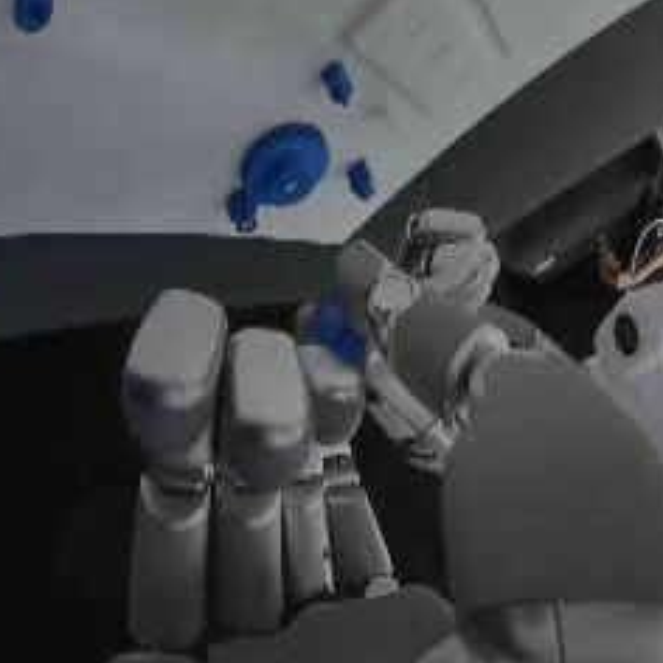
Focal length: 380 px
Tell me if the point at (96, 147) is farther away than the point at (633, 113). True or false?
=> False.
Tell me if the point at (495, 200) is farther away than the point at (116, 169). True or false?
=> True.
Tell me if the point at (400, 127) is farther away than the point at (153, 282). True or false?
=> False.
